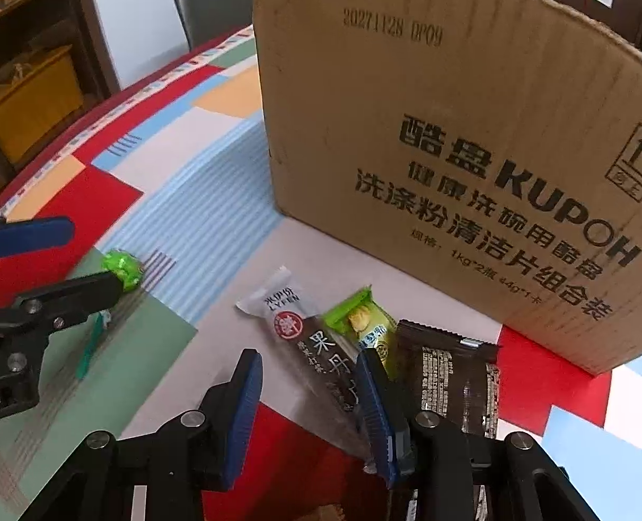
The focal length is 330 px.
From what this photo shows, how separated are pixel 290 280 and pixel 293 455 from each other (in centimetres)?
8.9

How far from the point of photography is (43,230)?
0.414 ft

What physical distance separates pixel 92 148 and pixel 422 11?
0.318 metres

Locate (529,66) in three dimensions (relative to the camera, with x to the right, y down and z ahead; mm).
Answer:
(58, -54, 65)

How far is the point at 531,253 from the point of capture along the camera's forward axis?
11.3cm

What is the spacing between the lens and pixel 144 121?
27.6 cm

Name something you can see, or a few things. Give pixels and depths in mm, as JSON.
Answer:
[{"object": "cardboard box", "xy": [464, 117], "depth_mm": 91}, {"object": "small green packet", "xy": [366, 321], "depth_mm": 146}, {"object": "long white-and-dark snack bar", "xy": [305, 340], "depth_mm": 140}, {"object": "dark brown packet", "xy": [456, 377], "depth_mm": 125}]

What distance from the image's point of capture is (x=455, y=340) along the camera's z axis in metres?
0.138

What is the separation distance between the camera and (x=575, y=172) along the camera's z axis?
0.078 meters

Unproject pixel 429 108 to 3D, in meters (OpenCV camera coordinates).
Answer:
(0.036, -0.050, 0.096)

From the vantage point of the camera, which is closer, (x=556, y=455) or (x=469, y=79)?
(x=469, y=79)

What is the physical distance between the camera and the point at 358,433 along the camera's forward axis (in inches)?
4.96

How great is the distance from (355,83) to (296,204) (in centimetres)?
9.0

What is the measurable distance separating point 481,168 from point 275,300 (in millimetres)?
105

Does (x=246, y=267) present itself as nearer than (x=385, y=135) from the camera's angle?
No

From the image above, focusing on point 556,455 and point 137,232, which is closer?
point 556,455

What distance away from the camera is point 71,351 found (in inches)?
5.71

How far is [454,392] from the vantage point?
121mm
